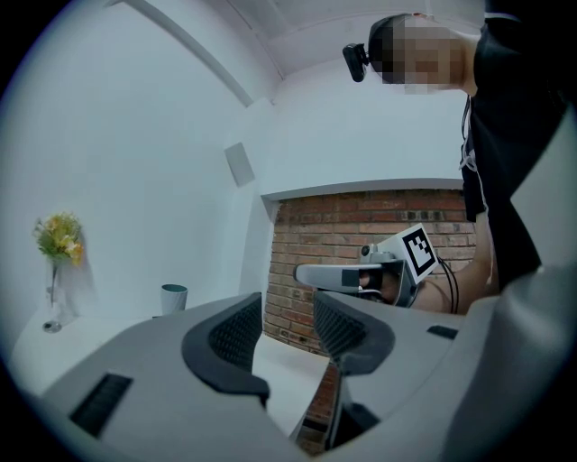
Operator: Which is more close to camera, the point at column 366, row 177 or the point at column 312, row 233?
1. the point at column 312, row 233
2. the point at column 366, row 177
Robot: 2. the point at column 366, row 177
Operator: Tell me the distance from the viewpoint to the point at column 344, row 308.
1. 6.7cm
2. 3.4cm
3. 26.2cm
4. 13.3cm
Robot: 1. 6.7cm
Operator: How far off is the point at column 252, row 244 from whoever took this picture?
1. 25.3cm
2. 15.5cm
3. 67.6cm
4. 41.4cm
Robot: 3. 67.6cm
